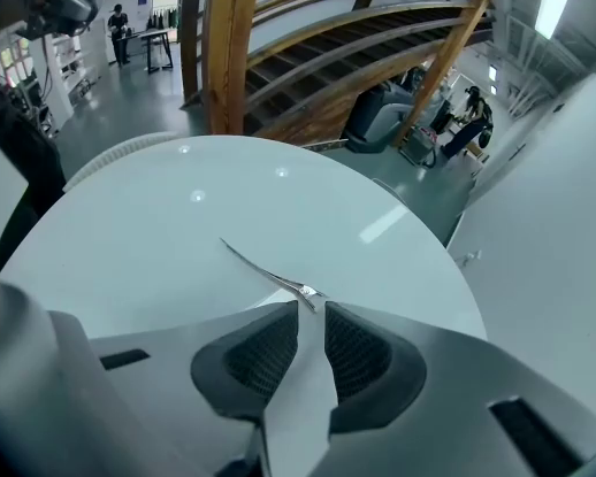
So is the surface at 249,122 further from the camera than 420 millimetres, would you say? yes
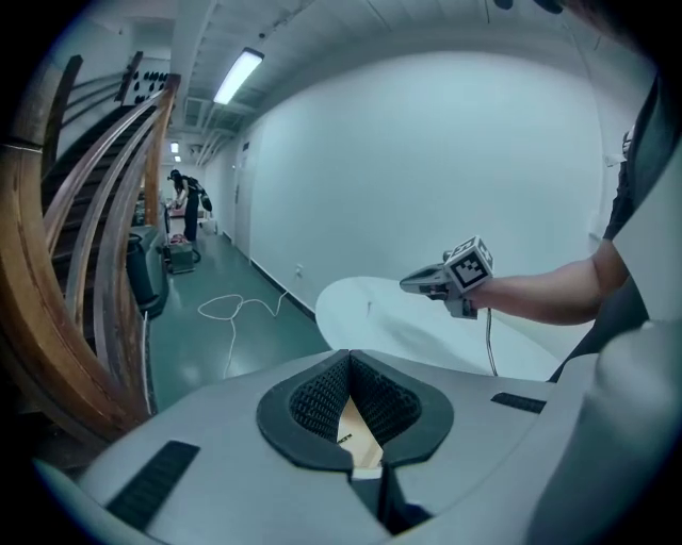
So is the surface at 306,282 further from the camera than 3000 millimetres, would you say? no
